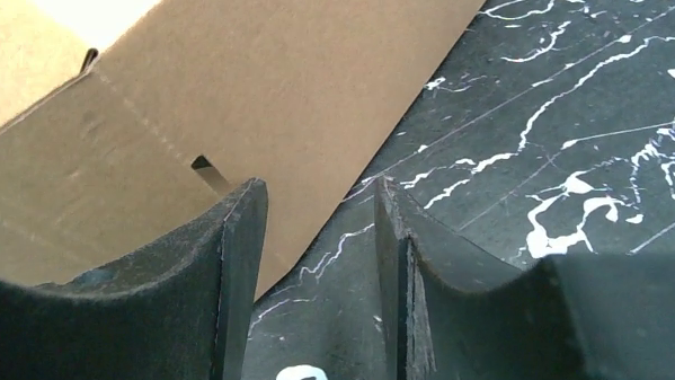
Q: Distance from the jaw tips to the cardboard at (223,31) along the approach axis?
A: About 0.015 m
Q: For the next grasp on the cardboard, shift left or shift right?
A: Left
